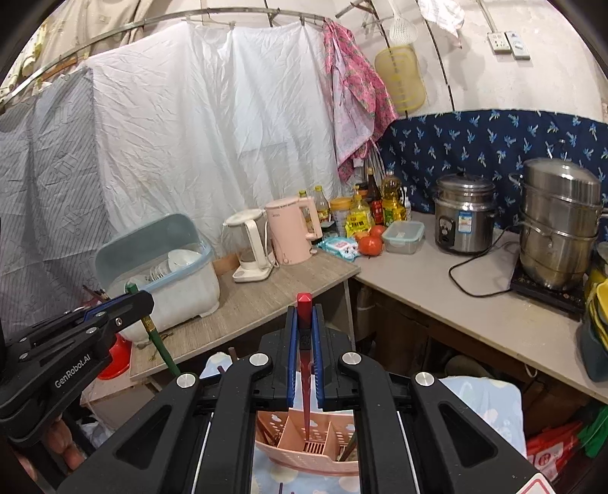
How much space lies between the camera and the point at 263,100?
0.840 m

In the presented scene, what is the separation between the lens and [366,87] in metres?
0.902

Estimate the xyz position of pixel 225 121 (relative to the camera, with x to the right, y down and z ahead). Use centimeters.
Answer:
(-31.4, -52.5, 77.3)

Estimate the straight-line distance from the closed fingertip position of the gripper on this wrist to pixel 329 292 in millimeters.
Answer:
830

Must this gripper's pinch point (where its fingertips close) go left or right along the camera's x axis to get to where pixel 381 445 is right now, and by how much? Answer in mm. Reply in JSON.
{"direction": "right", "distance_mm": 17}

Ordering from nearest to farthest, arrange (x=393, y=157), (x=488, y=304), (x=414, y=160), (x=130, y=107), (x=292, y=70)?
(x=488, y=304), (x=130, y=107), (x=292, y=70), (x=414, y=160), (x=393, y=157)

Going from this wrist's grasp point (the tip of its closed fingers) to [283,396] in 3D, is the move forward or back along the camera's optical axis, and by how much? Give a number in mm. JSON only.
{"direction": "back", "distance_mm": 67}

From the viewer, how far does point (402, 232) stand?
84.5cm

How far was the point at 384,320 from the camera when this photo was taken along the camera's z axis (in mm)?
937

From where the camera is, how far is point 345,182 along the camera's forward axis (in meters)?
1.165

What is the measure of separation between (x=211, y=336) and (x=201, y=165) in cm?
59.4

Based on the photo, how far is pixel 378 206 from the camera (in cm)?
102.9

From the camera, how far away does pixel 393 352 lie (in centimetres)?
96.8

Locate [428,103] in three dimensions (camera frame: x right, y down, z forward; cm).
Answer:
(60.7, -75.0, 87.0)

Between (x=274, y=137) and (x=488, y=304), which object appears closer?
(x=488, y=304)

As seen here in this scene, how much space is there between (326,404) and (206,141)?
0.903 metres

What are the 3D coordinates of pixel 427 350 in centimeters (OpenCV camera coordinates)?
(46.9, 36.5, 76.7)

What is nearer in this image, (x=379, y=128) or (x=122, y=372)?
(x=122, y=372)

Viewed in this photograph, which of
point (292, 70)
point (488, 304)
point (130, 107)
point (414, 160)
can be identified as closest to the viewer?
point (488, 304)

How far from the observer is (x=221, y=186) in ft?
2.755

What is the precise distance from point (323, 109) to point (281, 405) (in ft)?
3.847

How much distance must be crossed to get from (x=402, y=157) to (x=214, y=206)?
0.953 m

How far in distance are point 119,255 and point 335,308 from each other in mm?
855

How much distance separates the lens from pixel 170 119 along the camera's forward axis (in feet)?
2.089

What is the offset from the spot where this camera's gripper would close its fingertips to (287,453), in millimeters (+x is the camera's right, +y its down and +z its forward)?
(-24, 215, 92)

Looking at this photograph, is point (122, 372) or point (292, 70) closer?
point (122, 372)

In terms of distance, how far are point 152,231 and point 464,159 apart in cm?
123.7
